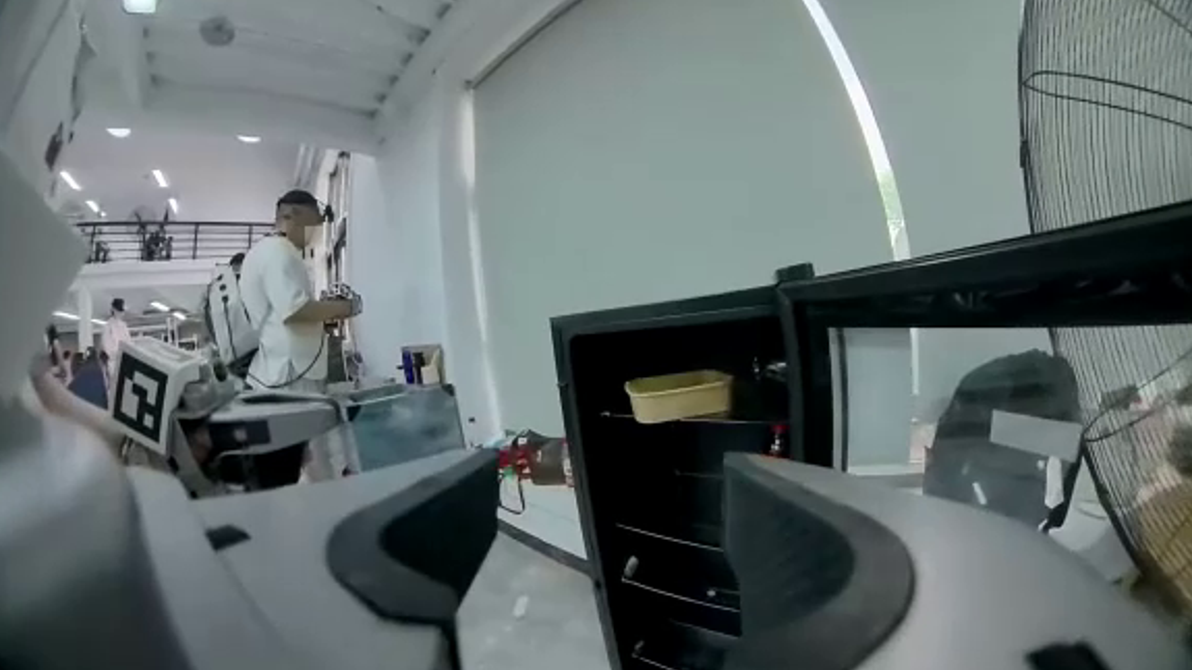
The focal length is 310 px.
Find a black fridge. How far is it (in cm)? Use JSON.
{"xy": [691, 494], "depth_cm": 62.9}
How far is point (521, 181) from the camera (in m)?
1.364
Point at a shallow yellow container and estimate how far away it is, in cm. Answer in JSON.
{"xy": [680, 395], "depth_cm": 43.4}
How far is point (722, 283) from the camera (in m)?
0.907
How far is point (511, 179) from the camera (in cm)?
140.6
